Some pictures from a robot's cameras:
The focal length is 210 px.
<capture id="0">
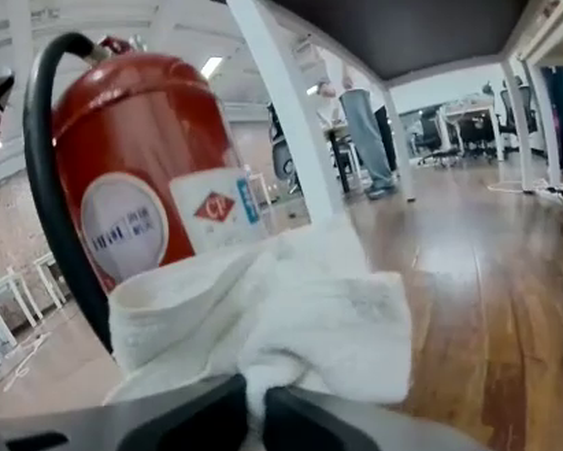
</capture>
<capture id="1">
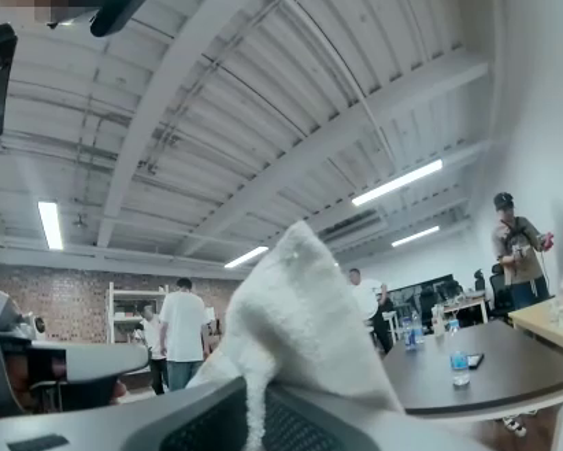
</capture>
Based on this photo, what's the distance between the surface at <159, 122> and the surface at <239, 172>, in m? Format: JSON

{"result_m": 1.18}

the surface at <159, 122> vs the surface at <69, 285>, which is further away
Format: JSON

{"result": "surface at <69, 285>"}

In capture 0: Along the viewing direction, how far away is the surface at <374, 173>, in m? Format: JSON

{"result_m": 1.68}

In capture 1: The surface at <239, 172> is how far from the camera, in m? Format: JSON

{"result_m": 2.76}

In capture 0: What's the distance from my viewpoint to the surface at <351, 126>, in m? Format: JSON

{"result_m": 1.67}

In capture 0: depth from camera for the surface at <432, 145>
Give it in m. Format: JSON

{"result_m": 3.90}

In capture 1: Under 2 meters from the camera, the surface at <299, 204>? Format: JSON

{"result": false}

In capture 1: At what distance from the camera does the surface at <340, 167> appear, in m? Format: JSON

{"result_m": 3.12}

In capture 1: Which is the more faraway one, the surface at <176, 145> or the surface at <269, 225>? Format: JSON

{"result": "surface at <269, 225>"}

